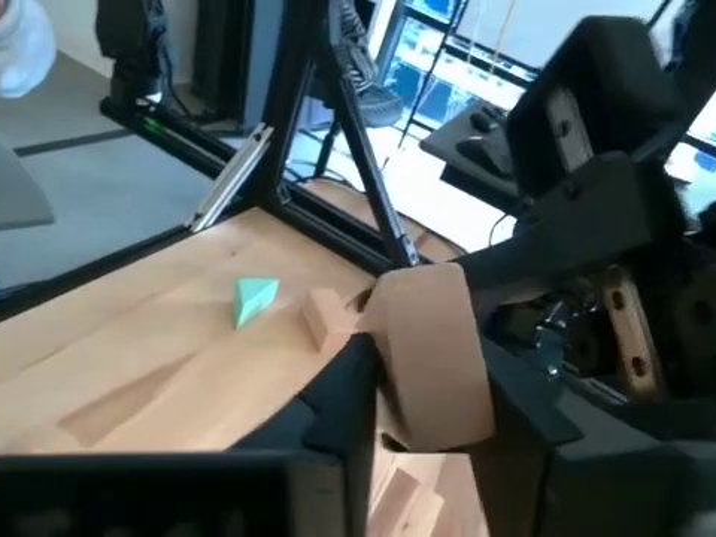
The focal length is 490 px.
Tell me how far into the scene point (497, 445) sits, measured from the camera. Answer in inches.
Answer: 3.1 inches
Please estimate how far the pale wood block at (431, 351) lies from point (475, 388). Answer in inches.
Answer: 0.4 inches
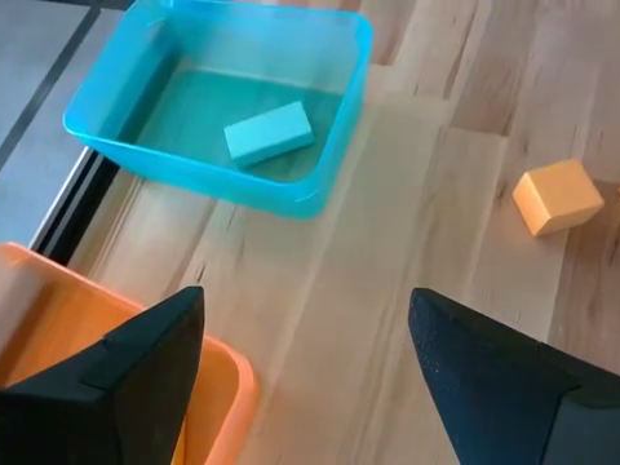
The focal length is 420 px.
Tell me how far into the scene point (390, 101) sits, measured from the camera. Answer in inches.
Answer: 12.5 inches
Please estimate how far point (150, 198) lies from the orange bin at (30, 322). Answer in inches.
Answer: 4.9 inches
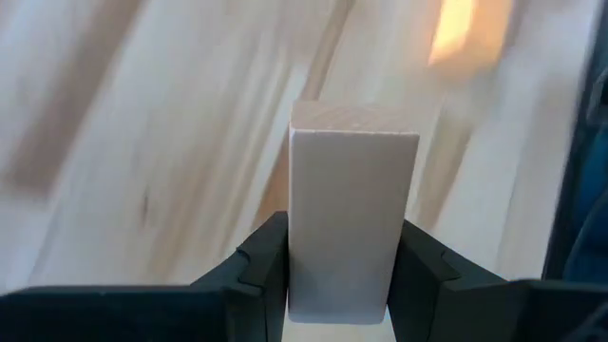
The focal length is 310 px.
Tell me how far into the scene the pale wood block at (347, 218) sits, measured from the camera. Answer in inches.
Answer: 3.1 inches
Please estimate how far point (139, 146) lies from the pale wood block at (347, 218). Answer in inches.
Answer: 4.7 inches
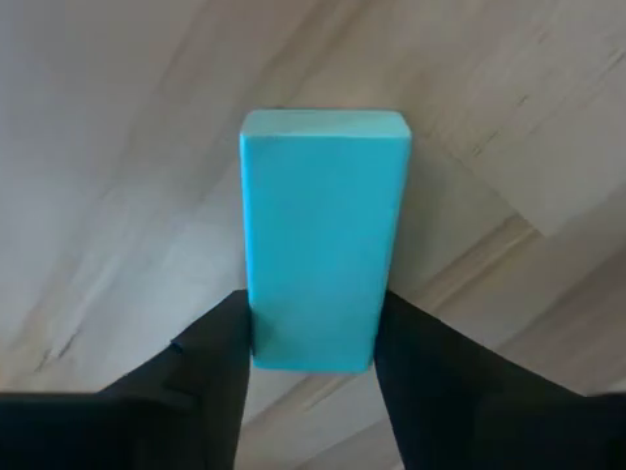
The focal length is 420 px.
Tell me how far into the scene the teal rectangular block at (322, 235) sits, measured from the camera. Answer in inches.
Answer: 3.3 inches
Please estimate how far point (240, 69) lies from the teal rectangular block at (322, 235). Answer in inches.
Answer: 1.5 inches
